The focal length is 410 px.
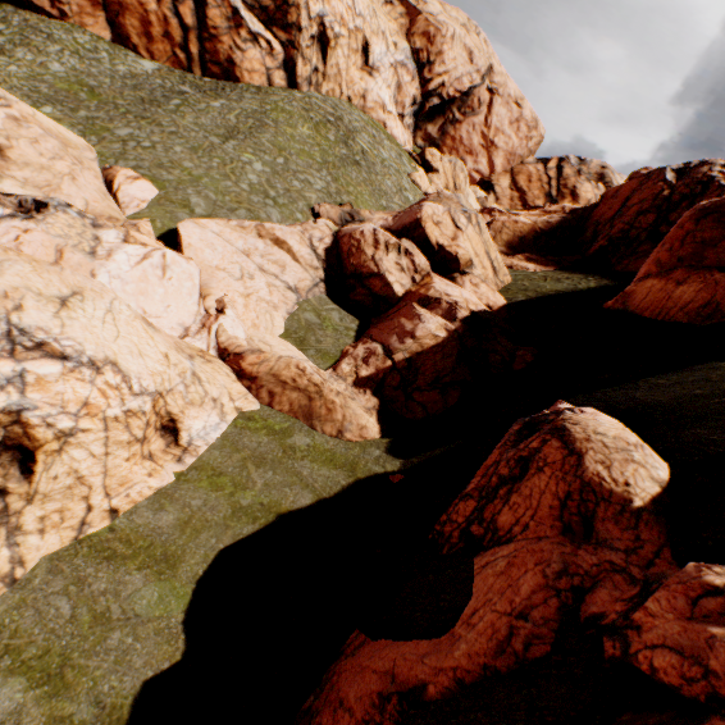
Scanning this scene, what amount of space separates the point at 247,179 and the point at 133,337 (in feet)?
67.0

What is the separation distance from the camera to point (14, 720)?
8.57m

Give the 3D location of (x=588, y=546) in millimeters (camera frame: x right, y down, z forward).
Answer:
(4205, 3425, 7344)

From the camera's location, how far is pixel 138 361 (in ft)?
41.8

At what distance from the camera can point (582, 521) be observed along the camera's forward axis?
7941mm

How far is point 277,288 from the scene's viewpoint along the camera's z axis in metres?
23.8

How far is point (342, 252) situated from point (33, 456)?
20.0m

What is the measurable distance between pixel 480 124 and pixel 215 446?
66669mm

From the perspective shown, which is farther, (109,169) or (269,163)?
(269,163)

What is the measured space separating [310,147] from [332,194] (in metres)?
6.08

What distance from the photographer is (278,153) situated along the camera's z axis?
34.0 metres

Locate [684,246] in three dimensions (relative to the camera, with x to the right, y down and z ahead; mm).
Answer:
(15883, -5662, 19902)

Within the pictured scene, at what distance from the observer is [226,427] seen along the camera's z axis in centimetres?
1605

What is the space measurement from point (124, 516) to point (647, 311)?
24182 mm

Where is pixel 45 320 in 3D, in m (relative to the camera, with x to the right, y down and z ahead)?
(-7.86, -1.00, 10.51)

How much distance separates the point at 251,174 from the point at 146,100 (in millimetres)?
11575

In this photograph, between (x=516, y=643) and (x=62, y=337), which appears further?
(x=62, y=337)

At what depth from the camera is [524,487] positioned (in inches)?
364

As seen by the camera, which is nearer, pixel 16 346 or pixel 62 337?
pixel 16 346

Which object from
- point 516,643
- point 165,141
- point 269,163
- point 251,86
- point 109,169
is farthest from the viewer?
point 251,86

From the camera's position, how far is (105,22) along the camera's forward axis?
36426mm

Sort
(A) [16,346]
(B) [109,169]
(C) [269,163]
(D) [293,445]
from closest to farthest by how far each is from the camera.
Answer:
(A) [16,346], (D) [293,445], (B) [109,169], (C) [269,163]

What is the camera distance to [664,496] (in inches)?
299
